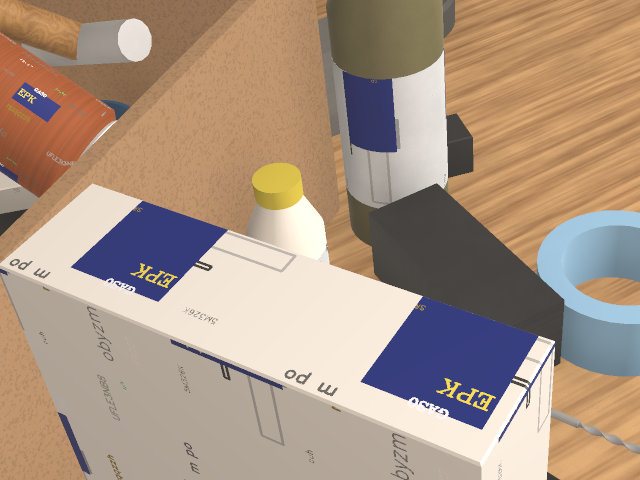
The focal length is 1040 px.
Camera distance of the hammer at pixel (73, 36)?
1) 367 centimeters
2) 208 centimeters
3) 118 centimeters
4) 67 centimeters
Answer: 4)
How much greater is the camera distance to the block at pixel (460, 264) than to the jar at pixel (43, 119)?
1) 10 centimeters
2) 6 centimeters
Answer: 1)
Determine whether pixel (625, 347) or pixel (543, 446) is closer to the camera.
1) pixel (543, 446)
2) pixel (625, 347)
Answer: 1)
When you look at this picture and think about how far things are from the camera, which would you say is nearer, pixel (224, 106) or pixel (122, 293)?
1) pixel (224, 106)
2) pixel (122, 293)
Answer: 2)
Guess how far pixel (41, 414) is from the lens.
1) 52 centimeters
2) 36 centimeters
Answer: 1)
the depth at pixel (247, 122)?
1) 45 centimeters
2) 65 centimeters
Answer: 2)
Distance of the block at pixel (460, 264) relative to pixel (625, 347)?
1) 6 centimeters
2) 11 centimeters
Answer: 2)
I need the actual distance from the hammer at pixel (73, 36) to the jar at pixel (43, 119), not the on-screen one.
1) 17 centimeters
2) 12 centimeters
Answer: 2)
